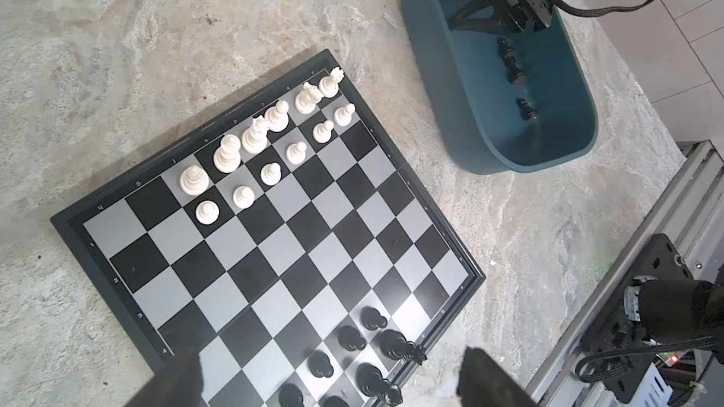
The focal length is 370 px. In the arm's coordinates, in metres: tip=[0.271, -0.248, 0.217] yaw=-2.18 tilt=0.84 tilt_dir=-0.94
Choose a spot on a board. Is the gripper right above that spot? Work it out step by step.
Board: pixel (245, 289)
Going straight down, the gripper lands at: (236, 318)
Gap right in the picture ≈ 0.005 m
Gap up in the picture ≈ 0.018 m
Picture right, in the arm's axes = (cos(yaw), sin(yaw)) = (cos(-2.18), sin(-2.18)) = (-0.572, -0.820)
Picture up, in the arm's axes = (-sin(yaw), cos(yaw)) = (0.820, -0.572)
Move = gap right × picture right + gap up × picture up = 0.005 × (-0.572, -0.820) + 0.018 × (0.820, -0.572) = (0.012, -0.014) m
Goal = tip + move = (0.271, -0.248) + (0.012, -0.014) = (0.283, -0.262) m
Distance to move = √(0.012² + (-0.014)²) = 0.018 m
Lined up (within 0.02 m)? 0.018 < 0.02, so yes
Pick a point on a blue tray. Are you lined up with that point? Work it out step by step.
Blue tray: pixel (562, 125)
Going straight down, the gripper lands at: (236, 318)
Gap right in the picture ≈ 0.344 m
Gap up in the picture ≈ 0.177 m
Picture right, in the arm's axes = (cos(yaw), sin(yaw)) = (cos(-2.18), sin(-2.18)) = (-0.572, -0.820)
Picture up, in the arm's axes = (-sin(yaw), cos(yaw)) = (0.820, -0.572)
Move = gap right × picture right + gap up × picture up = 0.344 × (-0.572, -0.820) + 0.177 × (0.820, -0.572) = (-0.052, -0.383) m
Goal = tip + move = (0.271, -0.248) + (-0.052, -0.383) = (0.219, -0.631) m
Distance to move = √((-0.052)² + (-0.383)²) = 0.387 m
Lined up (within 0.02 m)? 0.387 ≥ 0.02, so no
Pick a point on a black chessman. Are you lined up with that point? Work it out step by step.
Black chessman: pixel (398, 348)
Going straight down, the gripper lands at: (236, 318)
Gap right in the picture ≈ 0.126 m
Gap up in the picture ≈ -0.025 m
Picture right, in the arm's axes = (cos(yaw), sin(yaw)) = (cos(-2.18), sin(-2.18)) = (-0.572, -0.820)
Picture up, in the arm's axes = (-sin(yaw), cos(yaw)) = (0.820, -0.572)
Move = gap right × picture right + gap up × picture up = 0.126 × (-0.572, -0.820) + (-0.025) × (0.820, -0.572) = (-0.093, -0.089) m
Goal = tip + move = (0.271, -0.248) + (-0.093, -0.089) = (0.178, -0.337) m
Distance to move = √((-0.093)² + (-0.089)²) = 0.129 m
Lined up (within 0.02 m)? 0.129 ≥ 0.02, so no
